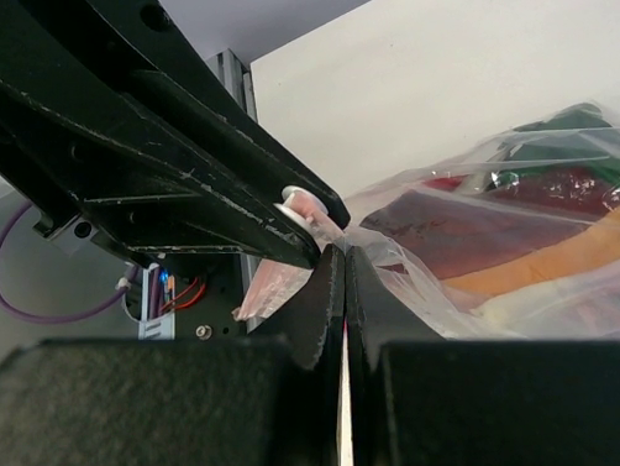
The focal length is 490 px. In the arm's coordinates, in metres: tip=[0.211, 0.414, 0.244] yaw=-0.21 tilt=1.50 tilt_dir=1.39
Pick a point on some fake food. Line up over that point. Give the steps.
Fake food: pixel (531, 244)
Spot straight below the gripper: (345, 256)
Gap right in the picture ≈ 0.057 m
Gap up in the picture ≈ 0.089 m
Picture right, in the arm's axes = (cos(yaw), sin(yaw)) = (cos(-0.21), sin(-0.21)) = (0.978, -0.208)
Picture up, in the arm's axes = (-sin(yaw), cos(yaw)) = (0.208, 0.978)
Move = gap right * picture right + gap up * picture up = 0.057 * (0.978, -0.208) + 0.089 * (0.208, 0.978) = (0.074, 0.075) m
New position = tip + move = (0.211, 0.414) + (0.074, 0.075) = (0.285, 0.489) m
Length of the move = sqrt(0.074^2 + 0.075^2) = 0.105 m
Lined up before moving (within 0.02 m)? 0.105 >= 0.02, so no
